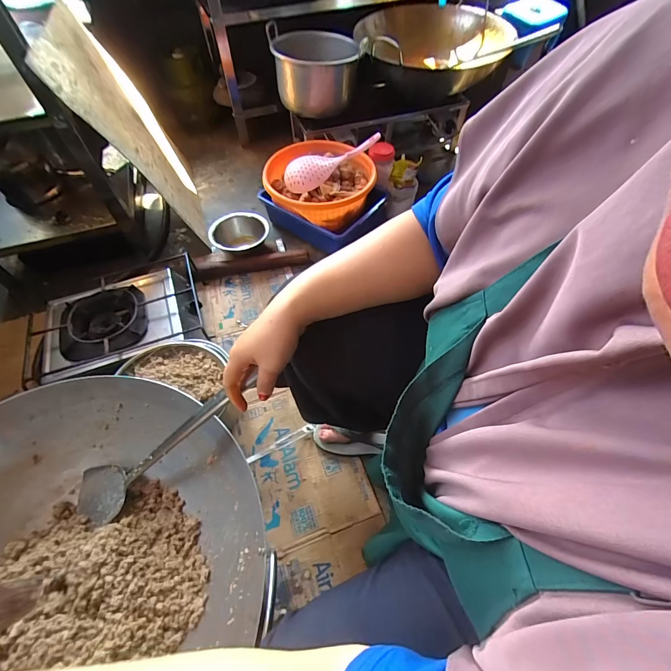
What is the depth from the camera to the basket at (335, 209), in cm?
116.6
